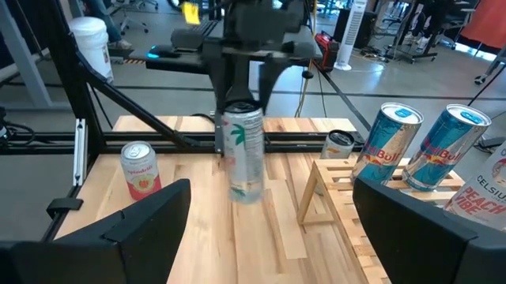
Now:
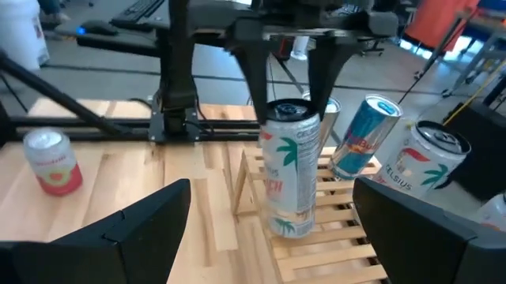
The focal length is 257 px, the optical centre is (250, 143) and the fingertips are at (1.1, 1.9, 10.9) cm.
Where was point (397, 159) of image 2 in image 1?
[493, 170]
